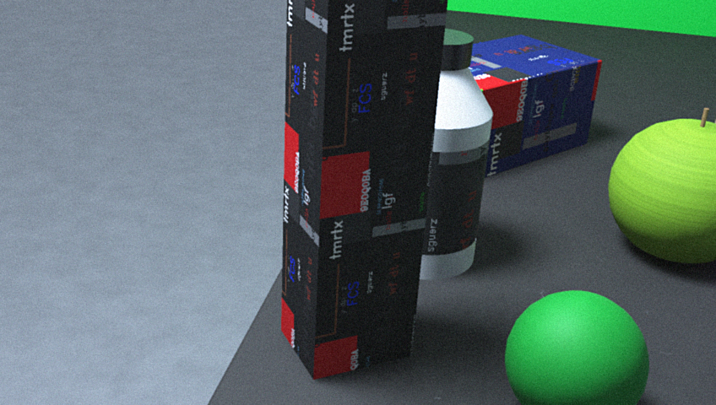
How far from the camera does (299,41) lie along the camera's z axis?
0.33m

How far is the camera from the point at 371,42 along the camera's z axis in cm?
31.2

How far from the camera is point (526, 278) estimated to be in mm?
460

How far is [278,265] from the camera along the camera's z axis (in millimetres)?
1856

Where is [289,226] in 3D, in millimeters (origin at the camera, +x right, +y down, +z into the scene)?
(-30, 10, 371)

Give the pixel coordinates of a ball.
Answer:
(577, 353)

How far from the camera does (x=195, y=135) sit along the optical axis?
97.87 inches

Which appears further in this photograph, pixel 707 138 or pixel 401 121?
pixel 707 138

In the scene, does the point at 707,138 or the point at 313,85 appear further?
the point at 707,138

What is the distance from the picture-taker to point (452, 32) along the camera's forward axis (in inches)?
16.96

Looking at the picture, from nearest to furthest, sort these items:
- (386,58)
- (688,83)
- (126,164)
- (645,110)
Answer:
1. (386,58)
2. (645,110)
3. (688,83)
4. (126,164)

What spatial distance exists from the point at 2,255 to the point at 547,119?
1.53 m

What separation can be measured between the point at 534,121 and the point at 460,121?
182 mm

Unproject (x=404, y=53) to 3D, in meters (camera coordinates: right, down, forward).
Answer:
(0.017, -0.056, 0.320)

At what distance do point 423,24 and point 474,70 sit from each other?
25.9cm

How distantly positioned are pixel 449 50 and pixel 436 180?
65 millimetres

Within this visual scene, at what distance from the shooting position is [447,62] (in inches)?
16.30

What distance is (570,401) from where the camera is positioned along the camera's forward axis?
0.32m
